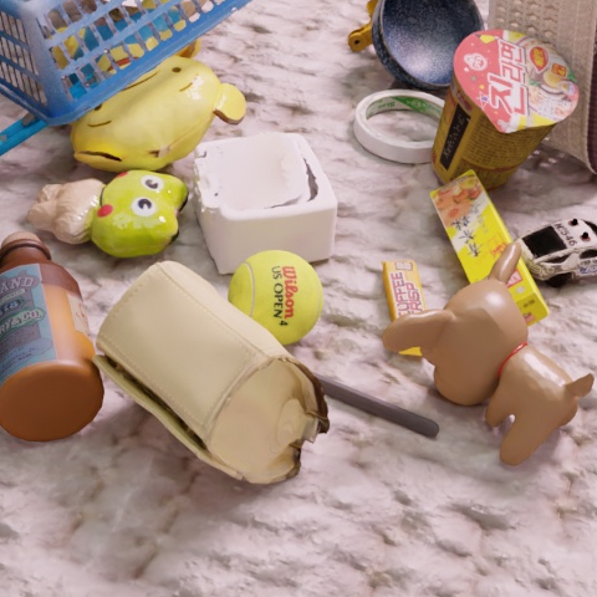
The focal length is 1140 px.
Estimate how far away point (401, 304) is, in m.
0.805
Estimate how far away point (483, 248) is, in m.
0.834
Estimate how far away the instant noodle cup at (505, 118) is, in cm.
91.6
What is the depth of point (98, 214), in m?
0.845
